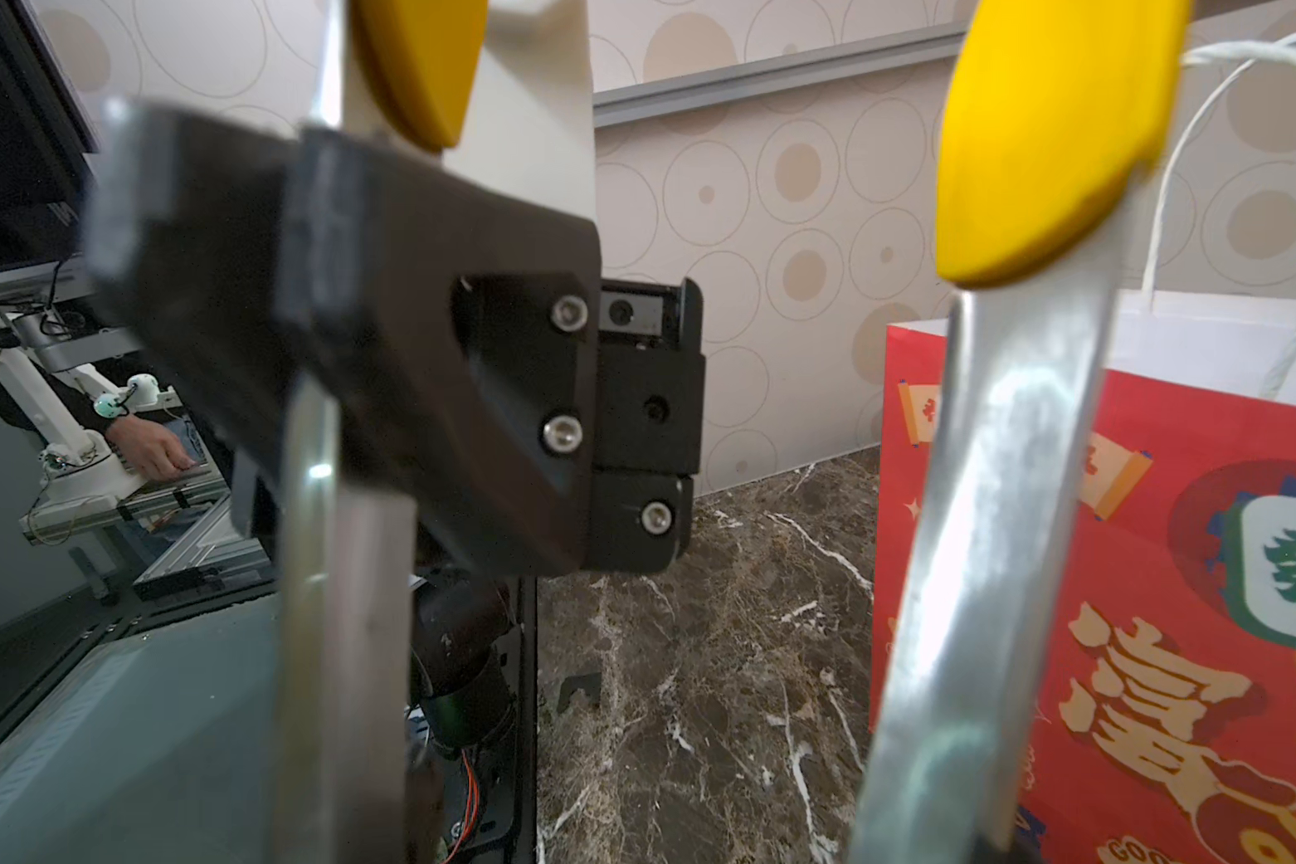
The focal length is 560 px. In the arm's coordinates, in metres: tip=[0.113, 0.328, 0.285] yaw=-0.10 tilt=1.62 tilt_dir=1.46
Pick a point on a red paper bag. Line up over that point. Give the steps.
Red paper bag: at (1237, 641)
Going straight down, the gripper lands: below the image
Gap right in the image ≈ 0.189 m
Gap up in the image ≈ 0.084 m
Image right, in the arm's axes = (cos(yaw), sin(yaw)) = (cos(-0.10), sin(-0.10)) = (0.995, -0.100)
Image up, in the arm's axes = (-sin(yaw), cos(yaw)) = (0.100, 0.995)
Move = gap right × image right + gap up × image up = 0.189 × (0.995, -0.100) + 0.084 × (0.100, 0.995) = (0.196, 0.065) m
New position = tip + move = (0.113, 0.328) + (0.196, 0.065) = (0.309, 0.393) m
Length of the move = √(0.196² + 0.065²) = 0.206 m
Lined up before the move (within 0.02 m)? 0.206 ≥ 0.02, so no
